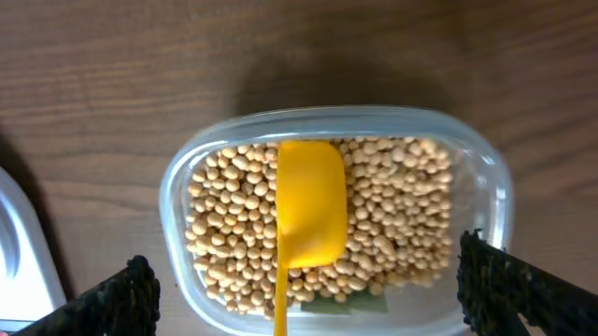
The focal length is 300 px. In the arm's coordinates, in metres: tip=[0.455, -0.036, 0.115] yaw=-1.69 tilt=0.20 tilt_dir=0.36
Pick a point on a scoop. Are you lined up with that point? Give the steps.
Scoop: at (310, 215)
Where the gripper would land: (304, 222)
Offset right in the image ≈ 0.003 m
Offset up in the image ≈ 0.002 m
Image right, in the arm's axes = (cos(yaw), sin(yaw)) = (cos(-1.69), sin(-1.69)) = (-0.119, -0.993)
Image up, in the arm's axes = (-sin(yaw), cos(yaw)) = (0.993, -0.119)
Move = offset right × image right + offset up × image up = 0.003 × (-0.119, -0.993) + 0.002 × (0.993, -0.119) = (0.002, -0.003) m
New position = tip + move = (0.455, -0.036) + (0.002, -0.003) = (0.457, -0.039) m
Distance to move = √(0.002² + (-0.003)²) = 0.004 m
Lined up (within 0.02 m)? 0.004 < 0.02, so yes
